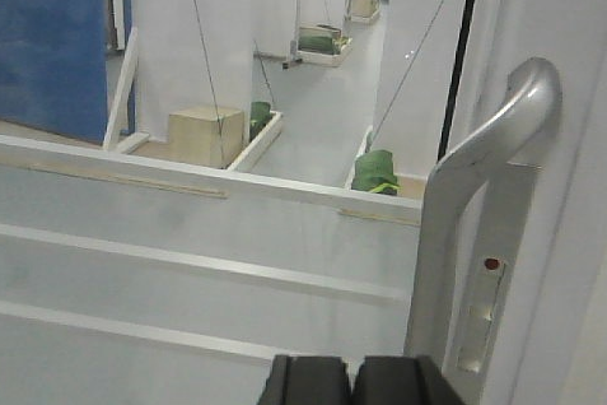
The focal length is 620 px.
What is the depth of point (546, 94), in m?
0.340
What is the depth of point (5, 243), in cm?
43.5
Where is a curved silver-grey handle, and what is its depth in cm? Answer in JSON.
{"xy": [467, 168], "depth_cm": 34.9}
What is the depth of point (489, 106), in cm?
37.1
